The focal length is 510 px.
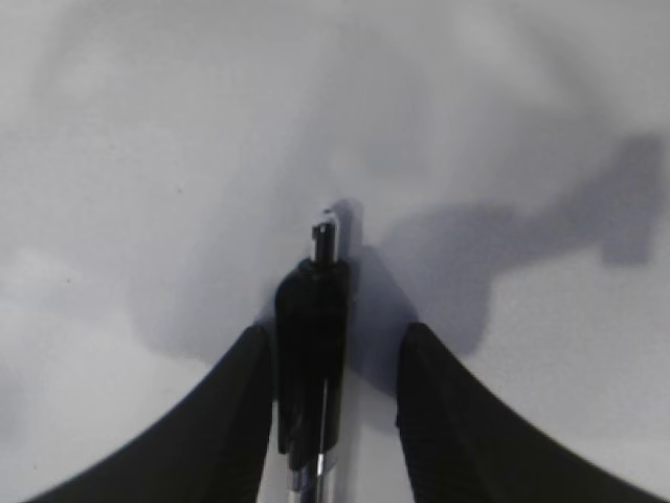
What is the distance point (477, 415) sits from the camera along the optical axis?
8.0 cm

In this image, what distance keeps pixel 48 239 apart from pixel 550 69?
113 mm

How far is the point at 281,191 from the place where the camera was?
11.1 centimetres

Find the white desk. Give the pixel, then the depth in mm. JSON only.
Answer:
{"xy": [136, 158], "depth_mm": 110}

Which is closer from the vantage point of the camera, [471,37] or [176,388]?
[471,37]

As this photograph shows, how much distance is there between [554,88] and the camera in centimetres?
10.4

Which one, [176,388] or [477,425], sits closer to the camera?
[477,425]

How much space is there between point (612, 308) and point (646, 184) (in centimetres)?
2.8

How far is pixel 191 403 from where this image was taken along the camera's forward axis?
8.4 cm

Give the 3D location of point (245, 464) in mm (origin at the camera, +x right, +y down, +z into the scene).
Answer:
(-16, 40, 88)

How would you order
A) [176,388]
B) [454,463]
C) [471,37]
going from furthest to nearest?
1. [176,388]
2. [471,37]
3. [454,463]

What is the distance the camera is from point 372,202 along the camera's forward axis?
11.1 centimetres

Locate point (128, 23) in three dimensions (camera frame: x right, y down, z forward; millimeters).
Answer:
(-41, -41, 103)

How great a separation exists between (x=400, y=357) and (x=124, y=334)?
6.5 cm

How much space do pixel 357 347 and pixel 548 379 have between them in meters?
0.046

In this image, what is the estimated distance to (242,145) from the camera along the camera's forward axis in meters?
0.109

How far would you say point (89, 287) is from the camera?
0.388ft

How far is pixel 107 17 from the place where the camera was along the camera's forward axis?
0.103 meters

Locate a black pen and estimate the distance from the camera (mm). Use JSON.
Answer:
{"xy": [312, 368], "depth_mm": 111}
